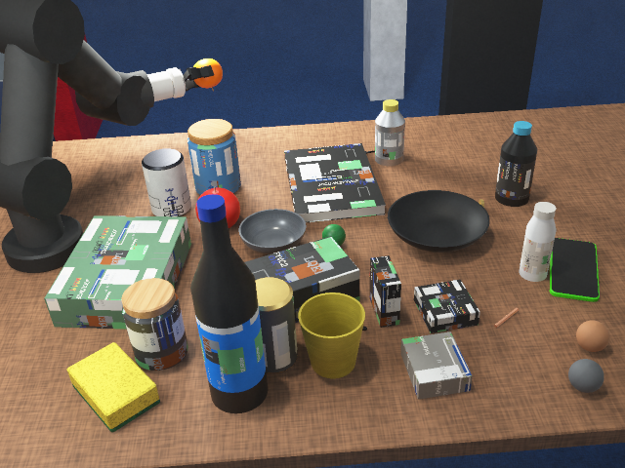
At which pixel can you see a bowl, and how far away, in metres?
[437,220], 1.206 metres

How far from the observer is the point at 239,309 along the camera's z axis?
0.785 meters

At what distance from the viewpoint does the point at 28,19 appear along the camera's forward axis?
0.987 metres

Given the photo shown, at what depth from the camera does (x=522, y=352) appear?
948 mm

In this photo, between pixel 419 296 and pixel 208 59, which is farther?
pixel 208 59

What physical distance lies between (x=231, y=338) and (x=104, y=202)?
2.028ft

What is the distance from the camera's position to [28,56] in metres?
1.025

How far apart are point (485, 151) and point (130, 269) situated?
30.14 inches

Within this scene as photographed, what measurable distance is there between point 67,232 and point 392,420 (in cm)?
64.8

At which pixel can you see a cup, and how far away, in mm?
[332,322], 950 mm

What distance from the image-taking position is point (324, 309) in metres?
0.939

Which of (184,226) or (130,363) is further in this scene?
(184,226)

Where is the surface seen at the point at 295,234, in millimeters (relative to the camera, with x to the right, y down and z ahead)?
(-30, 1, 1182)

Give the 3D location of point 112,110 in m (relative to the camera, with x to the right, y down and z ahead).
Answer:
(-0.387, -0.240, 1.328)

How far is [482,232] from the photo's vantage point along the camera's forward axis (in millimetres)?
1129

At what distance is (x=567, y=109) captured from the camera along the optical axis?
5.079ft

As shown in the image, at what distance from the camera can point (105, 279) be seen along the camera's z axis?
102.4 cm

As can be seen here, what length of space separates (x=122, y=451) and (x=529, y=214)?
787 mm

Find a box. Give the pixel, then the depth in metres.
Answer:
[385, 291], 0.959 metres

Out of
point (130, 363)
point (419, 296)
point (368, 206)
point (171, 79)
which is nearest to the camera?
point (130, 363)
